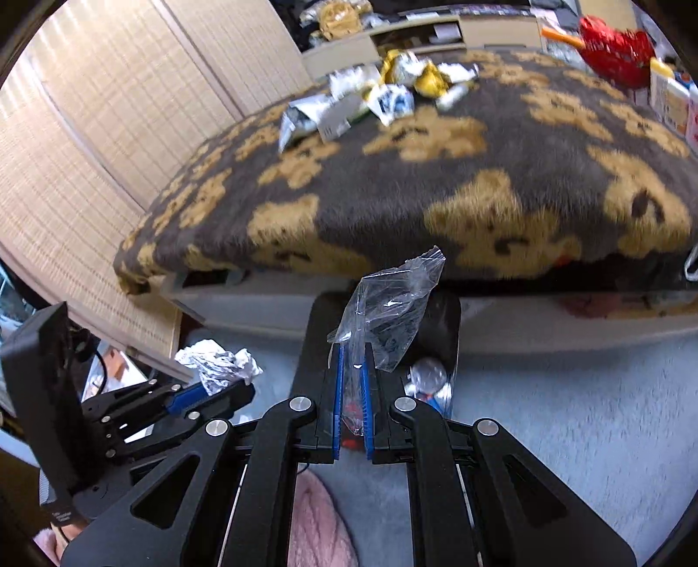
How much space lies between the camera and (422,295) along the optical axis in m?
0.142

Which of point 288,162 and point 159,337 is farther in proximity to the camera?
point 159,337

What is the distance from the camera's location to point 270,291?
0.430m

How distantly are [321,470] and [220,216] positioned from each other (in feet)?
1.606

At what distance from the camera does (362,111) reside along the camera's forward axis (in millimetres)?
281

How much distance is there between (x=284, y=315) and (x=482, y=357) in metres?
0.391

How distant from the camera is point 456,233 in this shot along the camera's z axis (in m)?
0.182

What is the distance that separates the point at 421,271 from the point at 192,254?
0.291m

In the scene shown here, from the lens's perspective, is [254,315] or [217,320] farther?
[217,320]

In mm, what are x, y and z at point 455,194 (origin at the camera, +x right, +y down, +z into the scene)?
(73, -63, 165)

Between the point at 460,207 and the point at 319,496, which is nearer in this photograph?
the point at 460,207

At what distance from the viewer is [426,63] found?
22.9 cm

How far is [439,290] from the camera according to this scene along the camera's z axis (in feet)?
0.990

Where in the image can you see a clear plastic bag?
[388,305]

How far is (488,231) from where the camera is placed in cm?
17.1

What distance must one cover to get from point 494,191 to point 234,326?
2.368 ft

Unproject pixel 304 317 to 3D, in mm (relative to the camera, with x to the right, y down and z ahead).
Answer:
(-81, 56, 488)

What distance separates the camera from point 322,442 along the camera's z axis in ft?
0.213
